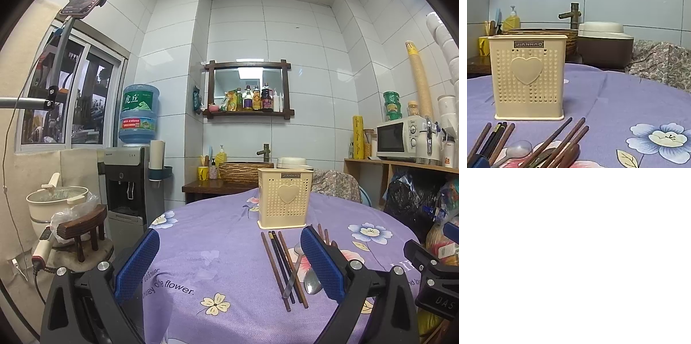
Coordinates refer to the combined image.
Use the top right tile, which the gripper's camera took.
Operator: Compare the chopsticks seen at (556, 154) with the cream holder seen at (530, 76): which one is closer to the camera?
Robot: That would be the chopsticks.
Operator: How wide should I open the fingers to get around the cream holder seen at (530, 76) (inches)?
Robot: That'd be about 5.2 inches.
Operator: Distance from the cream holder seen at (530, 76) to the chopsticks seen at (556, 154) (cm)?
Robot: ~16.0 centimeters
